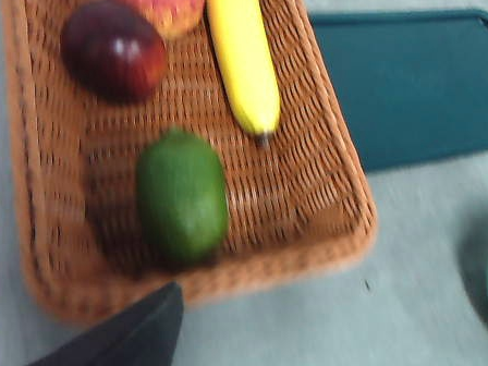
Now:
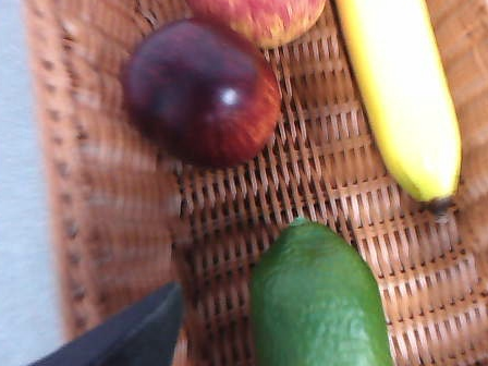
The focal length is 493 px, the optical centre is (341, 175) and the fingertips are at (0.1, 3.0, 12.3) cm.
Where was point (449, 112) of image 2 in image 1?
[273, 80]
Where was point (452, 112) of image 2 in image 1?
[275, 84]
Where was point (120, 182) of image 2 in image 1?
[52, 95]
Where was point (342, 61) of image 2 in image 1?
[210, 56]
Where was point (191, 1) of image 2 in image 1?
out of view
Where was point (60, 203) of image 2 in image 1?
[18, 91]
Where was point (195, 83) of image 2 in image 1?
[115, 32]
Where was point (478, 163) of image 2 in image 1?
[291, 119]
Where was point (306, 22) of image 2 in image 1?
[187, 22]
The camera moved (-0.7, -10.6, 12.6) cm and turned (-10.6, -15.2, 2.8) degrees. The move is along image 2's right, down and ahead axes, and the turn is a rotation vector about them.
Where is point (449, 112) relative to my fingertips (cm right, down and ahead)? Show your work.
Match in image 1: (273, 80)
Lens distortion: small
With the camera's turn undone = (273, 80) rotated by (10.6, 15.2, -2.8) degrees = (398, -19)
Parallax in y = -19 − 112 = -131 px
Pixels from centre = -19 − 175 = -194 px
Depth = (focal length × move down − pixels from centre × move ahead) ÷ parallax = (493 × (-10.6) − (-194) × 12.6) ÷ (-131) = (-5225.8 − (-2444.4)) ÷ (-131) = -2781.4 ÷ (-131) = 21.2 cm
Right of the camera = (x − centre x) × depth ÷ focal length = (449 − 341) × 21.2 ÷ 493 = 4.6 cm
Down from the camera = (y − centre y) × depth ÷ focal length = (112 − 175) × 21.2 ÷ 493 = -2.7 cm
From the fingertips = (right, down, depth) − fingertips = (4.6, -2.7, 21.2) − (0.1, 3.0, 12.3) = (4.5, -5.7, 8.9) cm
Would the fingertips close on that exact spot? no
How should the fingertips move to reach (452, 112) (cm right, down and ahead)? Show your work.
Match in image 1: (275, 84)
Lens distortion: small
With the camera's turn undone = (275, 84) rotated by (10.6, 15.2, -2.8) degrees = (400, -15)
Parallax in y = -15 − 112 = -127 px
Pixels from centre = -15 − 175 = -190 px
Depth = (focal length × move down − pixels from centre × move ahead) ÷ parallax = (493 × (-10.6) − (-190) × 12.6) ÷ (-127) = (-5225.8 − (-2394)) ÷ (-127) = -2831.8 ÷ (-127) = 22.3 cm
Right of the camera = (x − centre x) × depth ÷ focal length = (452 − 341) × 22.3 ÷ 493 = 5.0 cm
Down from the camera = (y − centre y) × depth ÷ focal length = (112 − 175) × 22.3 ÷ 493 = -2.8 cm
From the fingertips = (right, down, depth) − fingertips = (5.0, -2.8, 22.3) − (0.1, 3.0, 12.3) = (4.9, -5.8, 10.0) cm
Would the fingertips close on that exact spot? no
